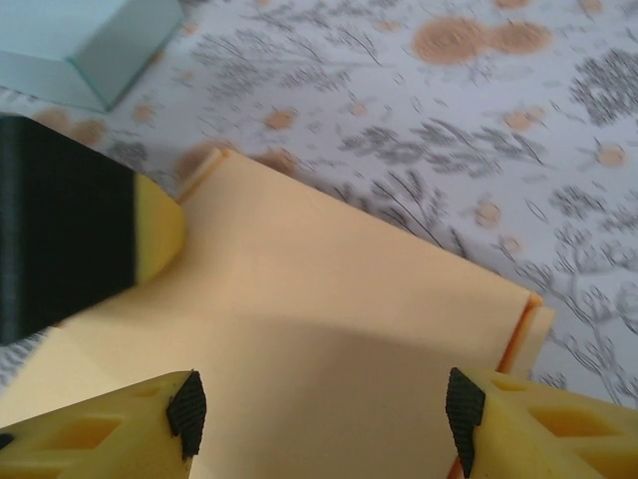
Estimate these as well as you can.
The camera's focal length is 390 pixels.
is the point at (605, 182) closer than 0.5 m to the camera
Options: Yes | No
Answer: Yes
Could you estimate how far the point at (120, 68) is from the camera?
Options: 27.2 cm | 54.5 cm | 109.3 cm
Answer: 27.2 cm
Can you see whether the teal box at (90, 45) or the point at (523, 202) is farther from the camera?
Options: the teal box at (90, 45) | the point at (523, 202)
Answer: the teal box at (90, 45)
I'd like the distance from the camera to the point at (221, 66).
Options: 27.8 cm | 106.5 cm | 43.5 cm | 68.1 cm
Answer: 27.8 cm
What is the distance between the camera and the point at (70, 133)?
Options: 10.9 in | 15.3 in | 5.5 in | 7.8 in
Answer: 10.9 in
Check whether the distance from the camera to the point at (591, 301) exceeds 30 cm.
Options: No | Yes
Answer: No
